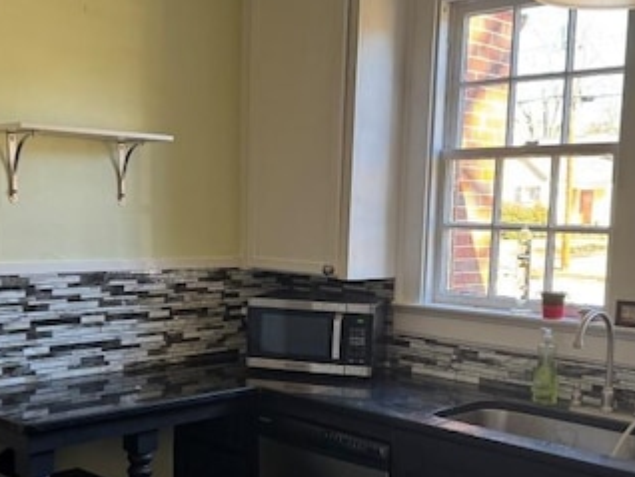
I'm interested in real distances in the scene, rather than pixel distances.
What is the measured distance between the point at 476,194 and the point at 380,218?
0.36 meters

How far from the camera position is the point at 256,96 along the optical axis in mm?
3561

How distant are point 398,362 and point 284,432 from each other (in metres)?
0.65

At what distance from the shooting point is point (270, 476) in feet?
9.99

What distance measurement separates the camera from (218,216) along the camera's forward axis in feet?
11.7

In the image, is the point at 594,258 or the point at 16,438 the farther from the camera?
the point at 594,258

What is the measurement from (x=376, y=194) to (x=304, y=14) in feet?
2.33

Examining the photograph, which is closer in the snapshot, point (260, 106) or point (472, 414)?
point (472, 414)

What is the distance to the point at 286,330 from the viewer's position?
3.26 meters

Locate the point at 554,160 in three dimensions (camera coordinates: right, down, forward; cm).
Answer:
(80, -26, 315)

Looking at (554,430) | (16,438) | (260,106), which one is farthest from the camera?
(260,106)

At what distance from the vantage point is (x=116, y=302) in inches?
128

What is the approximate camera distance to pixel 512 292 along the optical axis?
10.7 ft

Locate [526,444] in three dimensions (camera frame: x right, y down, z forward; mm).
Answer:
(556, 551, 2408)

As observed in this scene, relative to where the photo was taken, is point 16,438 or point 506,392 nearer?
point 16,438

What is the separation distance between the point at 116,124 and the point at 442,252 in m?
1.29

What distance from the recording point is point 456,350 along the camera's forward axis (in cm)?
329

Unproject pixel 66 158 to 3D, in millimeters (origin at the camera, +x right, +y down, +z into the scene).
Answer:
(-869, -276, 3095)

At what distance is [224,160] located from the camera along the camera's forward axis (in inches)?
141

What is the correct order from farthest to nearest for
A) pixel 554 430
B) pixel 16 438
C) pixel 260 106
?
pixel 260 106, pixel 554 430, pixel 16 438

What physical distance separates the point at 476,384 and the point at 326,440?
65 cm

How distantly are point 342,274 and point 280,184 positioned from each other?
46 cm

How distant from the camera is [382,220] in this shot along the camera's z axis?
3.38 meters
